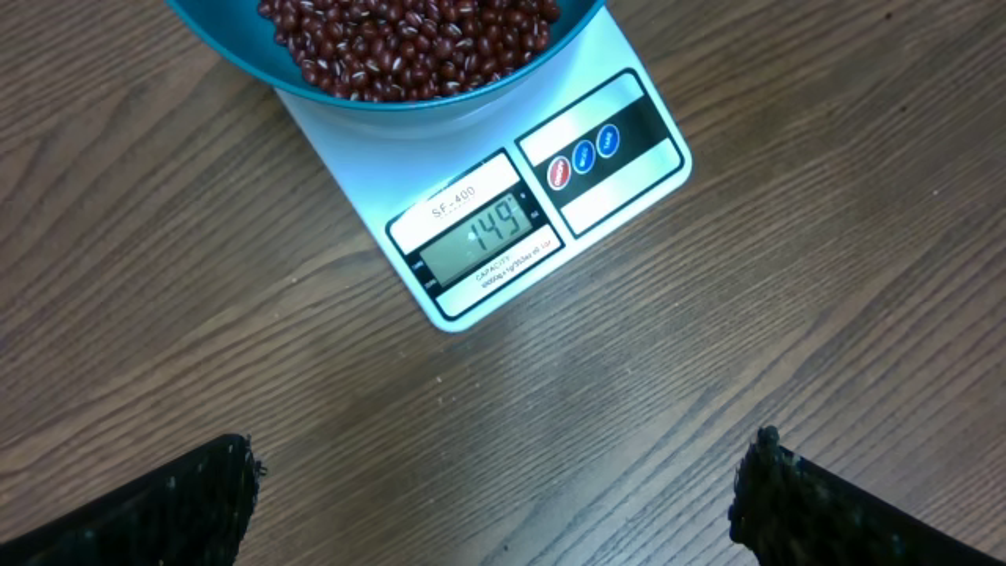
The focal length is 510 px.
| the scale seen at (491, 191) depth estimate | 0.243 m. |
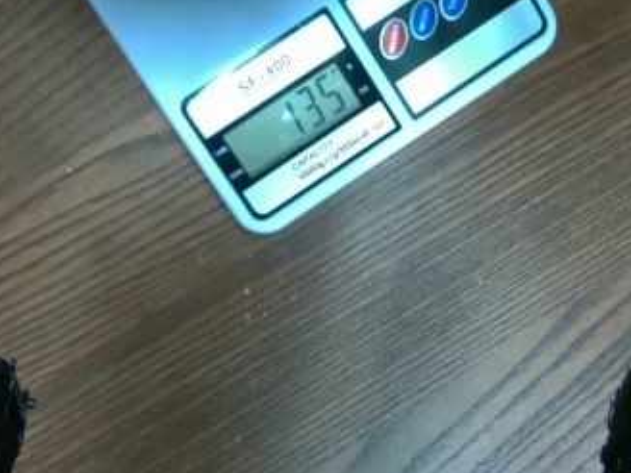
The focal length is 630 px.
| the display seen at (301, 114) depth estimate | 0.247 m. |
